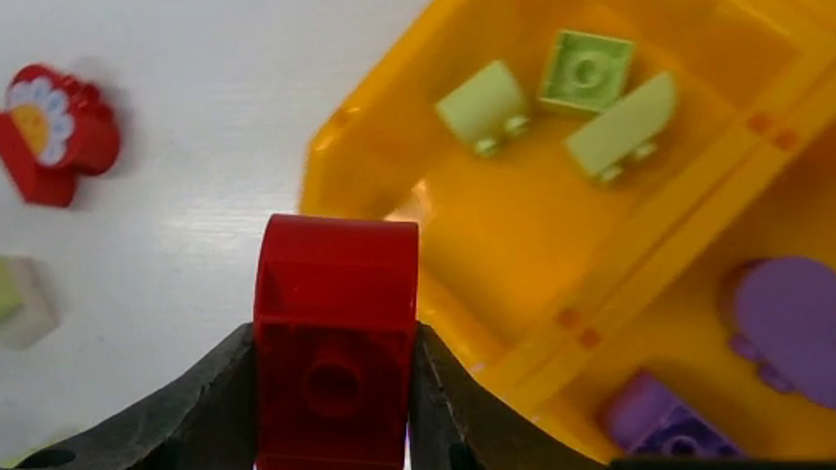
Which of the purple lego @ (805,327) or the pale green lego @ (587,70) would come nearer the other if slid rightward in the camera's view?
the pale green lego
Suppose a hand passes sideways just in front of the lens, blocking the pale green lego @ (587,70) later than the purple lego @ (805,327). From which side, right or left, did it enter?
right
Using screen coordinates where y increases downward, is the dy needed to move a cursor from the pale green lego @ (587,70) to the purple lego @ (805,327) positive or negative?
positive
